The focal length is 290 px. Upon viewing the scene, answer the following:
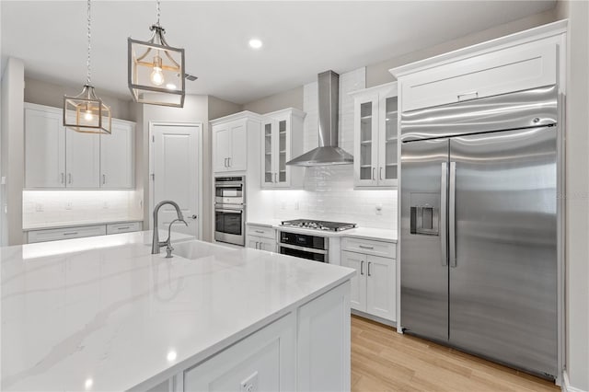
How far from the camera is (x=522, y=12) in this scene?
8.31ft

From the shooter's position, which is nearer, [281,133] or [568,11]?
[568,11]

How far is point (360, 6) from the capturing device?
2.45 m

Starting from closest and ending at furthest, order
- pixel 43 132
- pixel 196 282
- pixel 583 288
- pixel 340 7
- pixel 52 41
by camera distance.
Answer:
pixel 196 282
pixel 583 288
pixel 340 7
pixel 52 41
pixel 43 132

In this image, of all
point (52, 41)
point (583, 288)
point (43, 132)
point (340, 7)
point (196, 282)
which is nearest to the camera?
point (196, 282)

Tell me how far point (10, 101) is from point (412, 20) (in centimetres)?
446

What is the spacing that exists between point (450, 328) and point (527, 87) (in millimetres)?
1997

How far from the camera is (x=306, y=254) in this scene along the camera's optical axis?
11.1 ft

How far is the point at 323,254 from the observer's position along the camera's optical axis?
127 inches

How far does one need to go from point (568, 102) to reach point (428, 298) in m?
1.79

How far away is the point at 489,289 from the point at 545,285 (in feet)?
1.14

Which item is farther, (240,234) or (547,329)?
(240,234)

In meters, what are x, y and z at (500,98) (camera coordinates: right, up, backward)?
(1.59, 0.76, -2.22)

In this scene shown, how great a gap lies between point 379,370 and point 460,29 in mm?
3154

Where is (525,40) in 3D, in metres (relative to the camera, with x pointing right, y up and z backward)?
(1.73, 1.16, -2.14)

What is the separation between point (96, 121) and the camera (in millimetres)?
2037

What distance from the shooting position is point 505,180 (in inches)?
86.2

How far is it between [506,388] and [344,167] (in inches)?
103

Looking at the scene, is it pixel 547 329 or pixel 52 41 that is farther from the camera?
pixel 52 41

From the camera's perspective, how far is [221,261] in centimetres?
175

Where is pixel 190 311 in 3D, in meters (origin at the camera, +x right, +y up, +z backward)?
(-0.38, -0.42, -1.04)

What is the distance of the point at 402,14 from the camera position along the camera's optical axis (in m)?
2.54

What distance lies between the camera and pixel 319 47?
3131 millimetres
